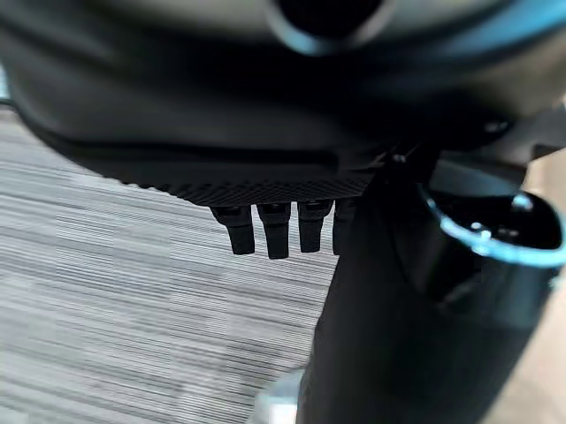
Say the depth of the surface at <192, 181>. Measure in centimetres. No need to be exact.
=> 7
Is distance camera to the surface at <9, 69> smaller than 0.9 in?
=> nope
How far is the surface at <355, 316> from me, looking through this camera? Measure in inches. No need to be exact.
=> 3
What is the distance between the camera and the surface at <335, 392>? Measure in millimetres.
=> 83
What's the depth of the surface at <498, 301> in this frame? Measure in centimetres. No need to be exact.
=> 6
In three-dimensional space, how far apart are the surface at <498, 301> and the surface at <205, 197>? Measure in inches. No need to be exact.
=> 3
